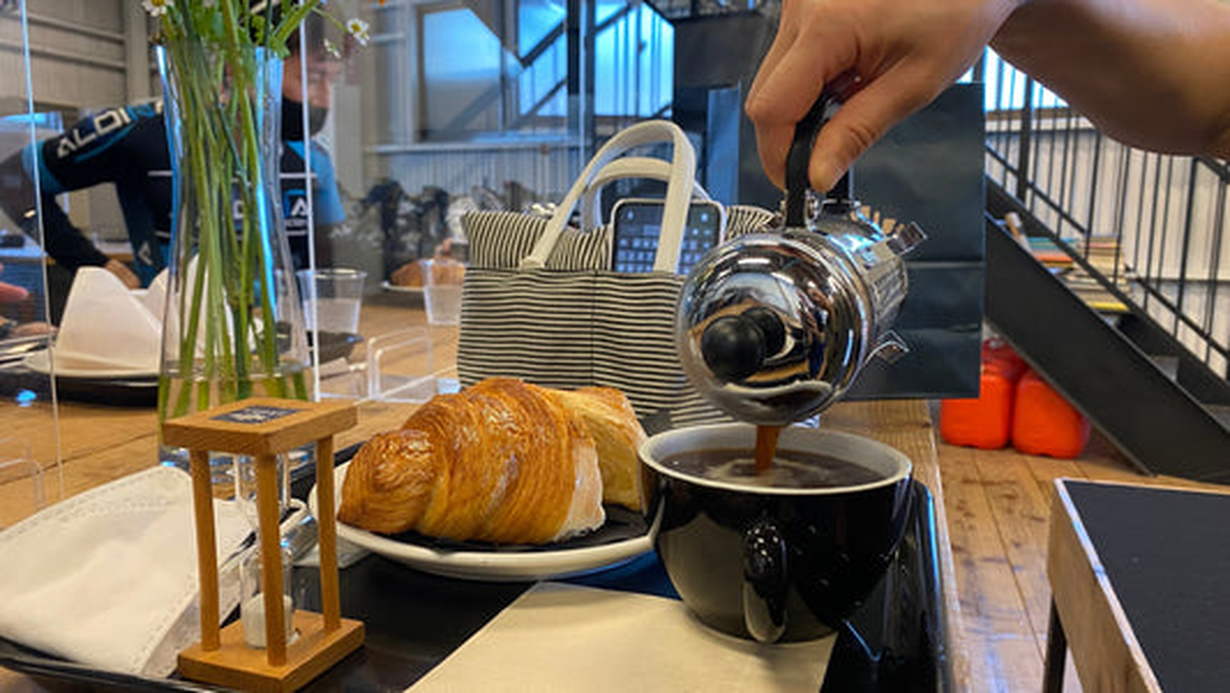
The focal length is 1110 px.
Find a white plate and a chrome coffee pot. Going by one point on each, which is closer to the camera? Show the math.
White plate: pixel (495, 557), depth ≈ 52.9 cm
Chrome coffee pot: pixel (795, 301), depth ≈ 44.3 cm
Comparison: 44.3 < 52.9
Answer: chrome coffee pot
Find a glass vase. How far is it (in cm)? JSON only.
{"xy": [227, 239], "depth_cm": 69.8}
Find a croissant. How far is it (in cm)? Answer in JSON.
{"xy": [481, 470], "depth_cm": 54.8}
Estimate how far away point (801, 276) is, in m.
0.451
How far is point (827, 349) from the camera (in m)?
0.449
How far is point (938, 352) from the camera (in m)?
1.185
